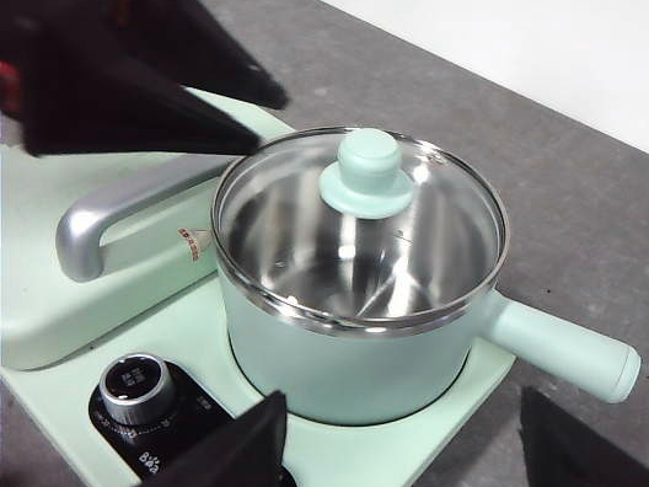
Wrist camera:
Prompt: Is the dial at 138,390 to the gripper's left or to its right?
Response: left

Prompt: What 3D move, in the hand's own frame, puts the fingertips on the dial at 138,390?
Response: 0.135 m left, 0.085 m down, 0.139 m forward

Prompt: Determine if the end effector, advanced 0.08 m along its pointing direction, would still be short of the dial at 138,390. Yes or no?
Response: Yes

